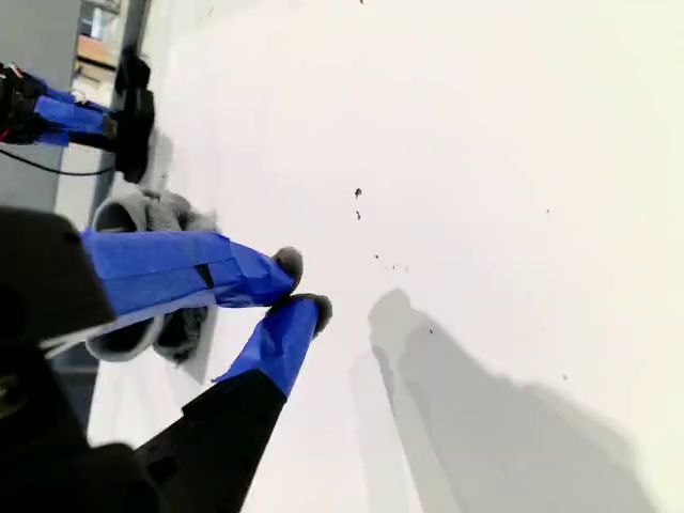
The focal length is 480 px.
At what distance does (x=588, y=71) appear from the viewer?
104 millimetres

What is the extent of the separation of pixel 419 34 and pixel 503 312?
0.090 m

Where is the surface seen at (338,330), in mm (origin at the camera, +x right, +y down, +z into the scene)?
(-3, 26, 168)

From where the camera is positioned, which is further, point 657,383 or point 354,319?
point 354,319

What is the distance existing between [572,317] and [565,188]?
28mm

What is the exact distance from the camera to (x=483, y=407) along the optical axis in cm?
11.6

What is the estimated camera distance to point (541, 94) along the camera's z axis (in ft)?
0.369

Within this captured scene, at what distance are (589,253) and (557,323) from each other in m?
0.016

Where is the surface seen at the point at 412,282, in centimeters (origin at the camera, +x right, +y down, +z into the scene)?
(1.9, 0.8, 14.0)

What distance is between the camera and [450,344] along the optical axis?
0.411ft

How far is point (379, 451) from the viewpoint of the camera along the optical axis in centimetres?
14.2

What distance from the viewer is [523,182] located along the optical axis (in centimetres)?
11.4

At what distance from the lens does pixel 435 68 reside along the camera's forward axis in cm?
14.3

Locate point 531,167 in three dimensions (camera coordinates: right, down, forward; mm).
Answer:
(43, -20, 112)

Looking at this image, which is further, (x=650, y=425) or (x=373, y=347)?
(x=373, y=347)

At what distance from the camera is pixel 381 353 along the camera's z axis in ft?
0.484

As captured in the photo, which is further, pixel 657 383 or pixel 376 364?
pixel 376 364

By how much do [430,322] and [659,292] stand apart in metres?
0.057

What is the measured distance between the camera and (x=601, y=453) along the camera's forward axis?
0.093 metres

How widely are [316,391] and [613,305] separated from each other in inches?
4.28

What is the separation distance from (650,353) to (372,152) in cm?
10.3
